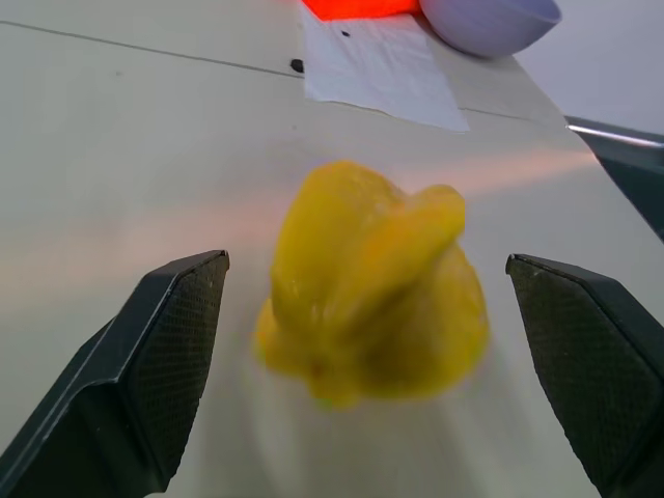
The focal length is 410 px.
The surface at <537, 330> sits 88 mm from the camera.
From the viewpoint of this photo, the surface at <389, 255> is 101 mm away.
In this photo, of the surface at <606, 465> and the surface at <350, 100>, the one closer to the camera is the surface at <606, 465>.
